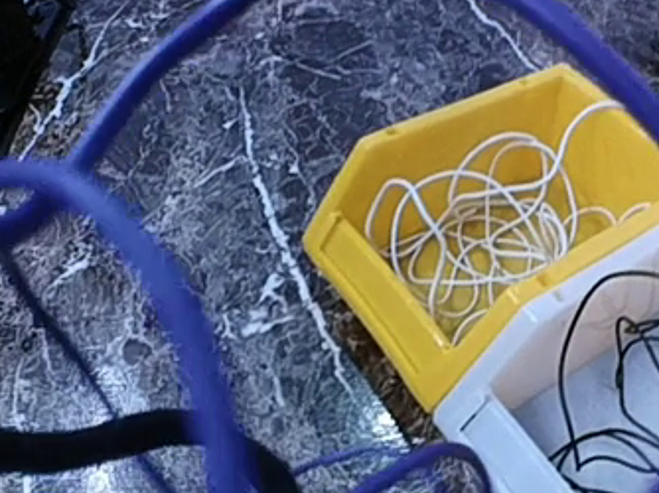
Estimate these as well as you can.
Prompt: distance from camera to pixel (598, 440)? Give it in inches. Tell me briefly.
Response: The distance from the camera to pixel (598, 440) is 11.6 in.

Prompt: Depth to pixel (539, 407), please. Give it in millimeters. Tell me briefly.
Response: From the lens, pixel (539, 407) is about 310 mm away.

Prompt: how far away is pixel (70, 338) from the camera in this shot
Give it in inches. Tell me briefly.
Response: In camera coordinates, pixel (70, 338) has a depth of 13.9 in.

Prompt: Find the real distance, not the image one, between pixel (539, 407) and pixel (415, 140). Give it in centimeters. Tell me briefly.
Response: The Euclidean distance from pixel (539, 407) to pixel (415, 140) measures 14.5 cm.

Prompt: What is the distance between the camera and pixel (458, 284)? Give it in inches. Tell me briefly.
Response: The camera is separated from pixel (458, 284) by 14.1 in.

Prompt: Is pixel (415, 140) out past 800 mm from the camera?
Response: Nope.

